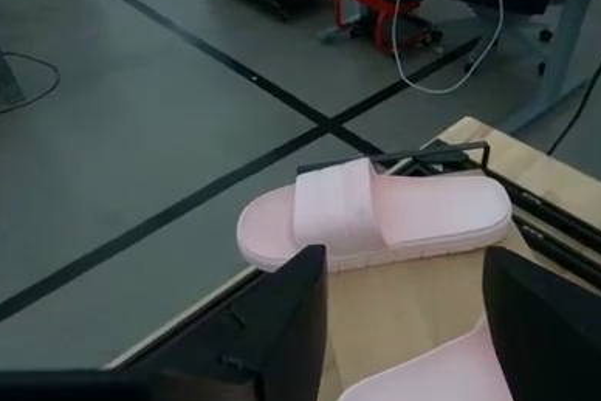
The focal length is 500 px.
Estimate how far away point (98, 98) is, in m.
2.399
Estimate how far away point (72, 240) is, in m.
1.738
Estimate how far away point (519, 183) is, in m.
0.728
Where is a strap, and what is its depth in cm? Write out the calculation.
Pixel: (335, 222)
Endpoints: (292, 216), (372, 204)
Size in the image = sqrt((372 - 292)**2 + (216 - 204)**2) = 81 px
Actual size ~ 6.8 cm
Depth = focal length * actual size / size in the image = 500 * 6.8 / 81 = 42.0 cm
